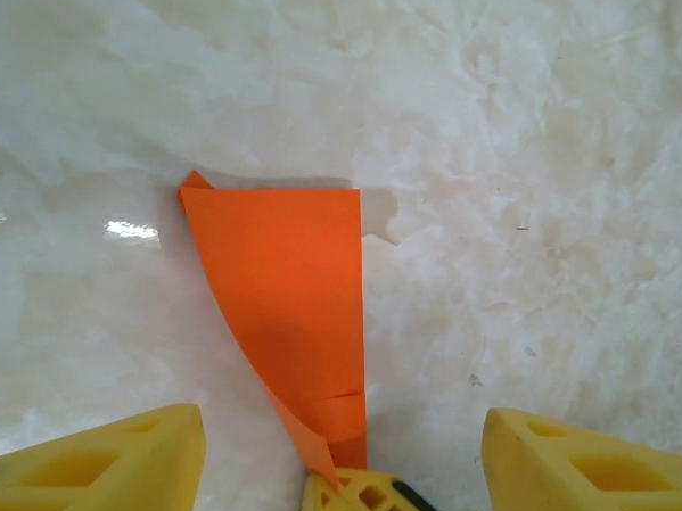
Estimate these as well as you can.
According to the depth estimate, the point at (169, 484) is 7.6 cm from the camera.
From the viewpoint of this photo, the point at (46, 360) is 15.3 cm away.
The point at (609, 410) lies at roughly 36.0 cm from the camera.
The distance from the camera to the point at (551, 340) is 30.8 cm.
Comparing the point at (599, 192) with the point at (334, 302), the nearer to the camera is the point at (334, 302).
